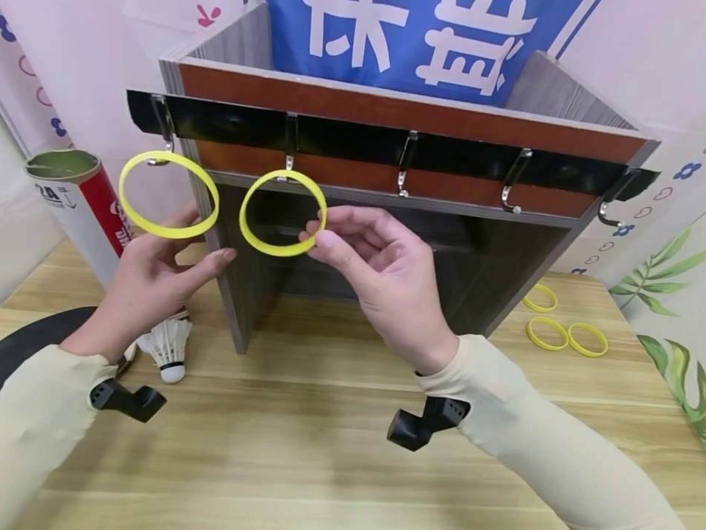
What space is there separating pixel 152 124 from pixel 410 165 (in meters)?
0.171

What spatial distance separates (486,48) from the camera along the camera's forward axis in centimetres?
39.8

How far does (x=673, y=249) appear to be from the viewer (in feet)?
1.907

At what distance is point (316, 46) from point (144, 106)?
0.283m

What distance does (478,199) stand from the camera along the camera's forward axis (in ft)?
0.902

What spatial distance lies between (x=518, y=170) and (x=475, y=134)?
45mm

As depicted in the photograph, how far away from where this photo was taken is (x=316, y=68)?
0.442 metres

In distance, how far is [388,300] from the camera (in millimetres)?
239

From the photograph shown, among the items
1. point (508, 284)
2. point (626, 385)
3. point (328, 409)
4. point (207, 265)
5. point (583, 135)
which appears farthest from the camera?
point (626, 385)

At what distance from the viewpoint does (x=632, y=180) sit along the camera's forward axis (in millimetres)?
246

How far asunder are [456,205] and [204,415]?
1.290 feet

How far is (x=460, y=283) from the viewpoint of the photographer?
0.529 meters

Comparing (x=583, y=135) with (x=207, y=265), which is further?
(x=207, y=265)

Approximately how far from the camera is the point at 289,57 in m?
0.430

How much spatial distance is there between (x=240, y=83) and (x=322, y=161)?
0.250ft

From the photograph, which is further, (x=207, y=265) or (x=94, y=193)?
(x=94, y=193)

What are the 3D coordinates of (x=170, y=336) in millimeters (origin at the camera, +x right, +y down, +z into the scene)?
(-227, 99, 451)

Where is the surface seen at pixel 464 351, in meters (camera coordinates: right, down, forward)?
(0.080, 0.069, 0.249)

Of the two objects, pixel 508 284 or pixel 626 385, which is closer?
pixel 508 284

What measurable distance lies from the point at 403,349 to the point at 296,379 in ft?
0.914

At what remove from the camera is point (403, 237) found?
256 millimetres

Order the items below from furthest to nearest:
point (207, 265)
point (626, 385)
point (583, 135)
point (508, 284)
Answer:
1. point (626, 385)
2. point (508, 284)
3. point (207, 265)
4. point (583, 135)

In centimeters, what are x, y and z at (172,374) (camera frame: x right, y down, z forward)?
(-22.5, 15.2, 45.0)
